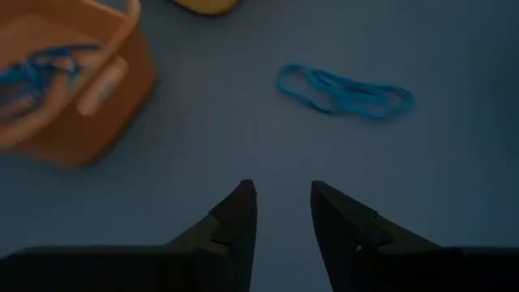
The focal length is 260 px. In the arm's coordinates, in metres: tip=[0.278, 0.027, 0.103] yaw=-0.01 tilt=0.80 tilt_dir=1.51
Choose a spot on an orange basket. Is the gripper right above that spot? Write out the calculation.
Orange basket: at (69, 130)
Spot straight below the gripper: (268, 232)
Error right in the image ~ -0.136 m
Error up in the image ~ 0.057 m
Image right, in the arm's axes = (cos(yaw), sin(yaw)) = (cos(-0.01), sin(-0.01)) = (1.000, -0.010)
Image up, in the arm's axes = (-sin(yaw), cos(yaw)) = (0.010, 1.000)
Move = error right * image right + error up * image up = -0.136 * (1.000, -0.010) + 0.057 * (0.010, 1.000) = (-0.135, 0.058) m
Target = tip + move = (0.278, 0.027) + (-0.135, 0.058) = (0.143, 0.085) m
Length of the move = sqrt((-0.135)**2 + 0.058**2) = 0.147 m
Lined up (within 0.02 m)? 0.147 >= 0.02, so no
